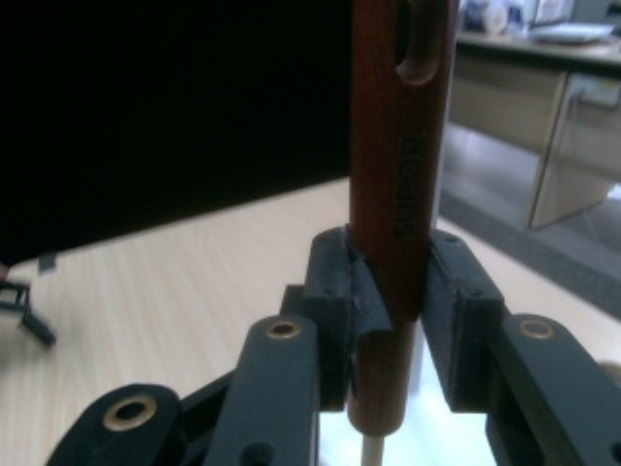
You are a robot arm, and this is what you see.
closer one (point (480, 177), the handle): The handle
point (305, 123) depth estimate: 1377 mm
